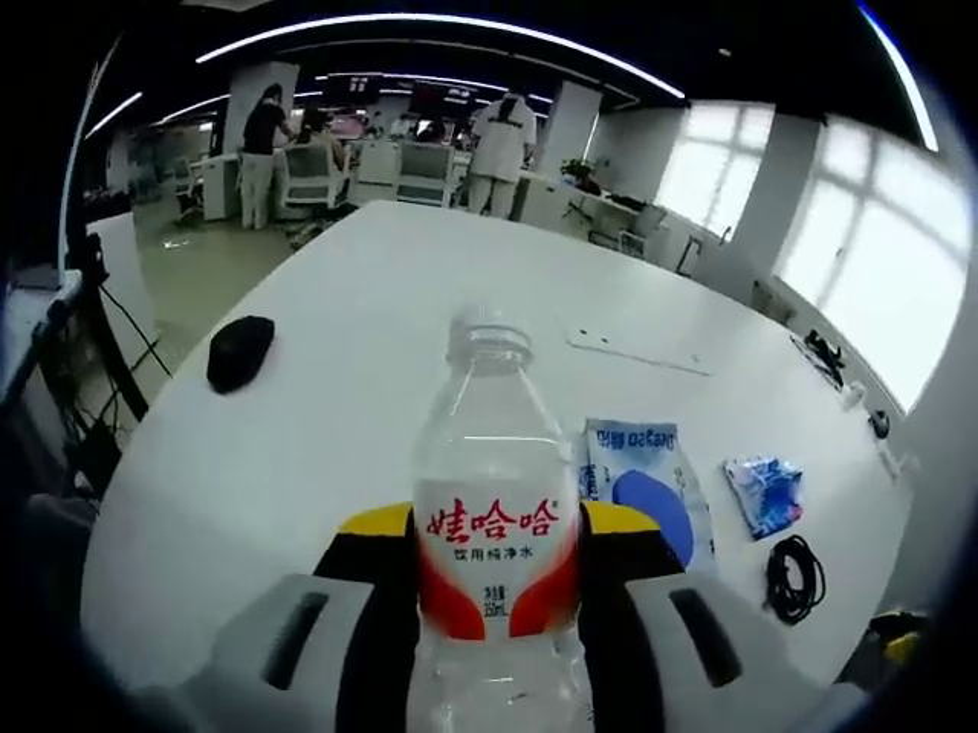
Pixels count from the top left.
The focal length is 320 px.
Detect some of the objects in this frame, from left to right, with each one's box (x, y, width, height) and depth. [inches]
- black computer mouse: [206, 316, 69, 78], 9.0 in
- white office chair: [281, 144, 69, 65], 71.8 in
- white office chair: [396, 142, 58, 66], 84.9 in
- green potted plant: [561, 159, 33, 29], 121.3 in
- blue and white packet: [578, 418, 137, 155], 10.4 in
- white office chair: [634, 205, 37, 61], 109.0 in

